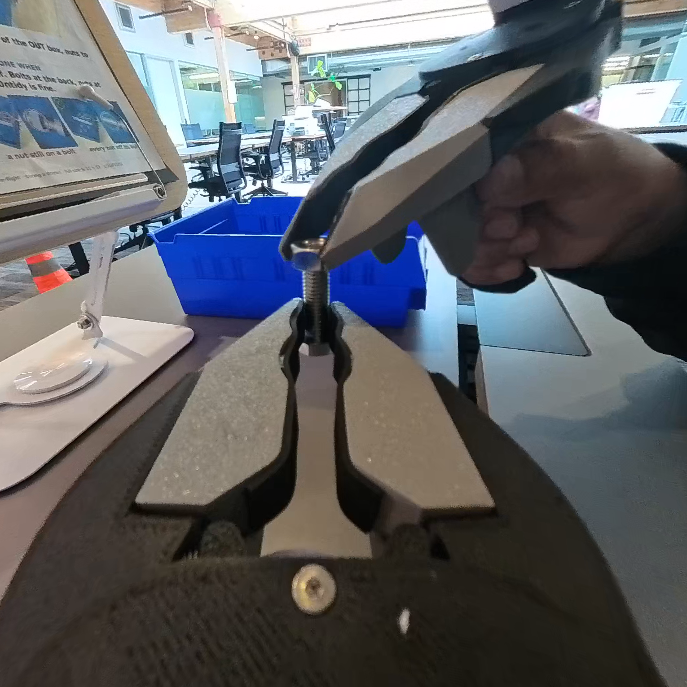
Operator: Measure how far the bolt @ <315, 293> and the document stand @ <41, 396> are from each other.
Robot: 0.299 m
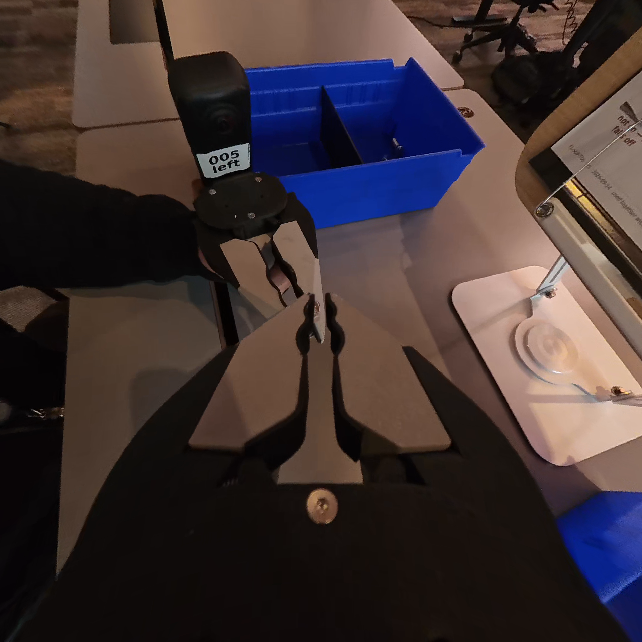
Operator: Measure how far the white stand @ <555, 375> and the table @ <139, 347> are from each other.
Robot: 0.477 m
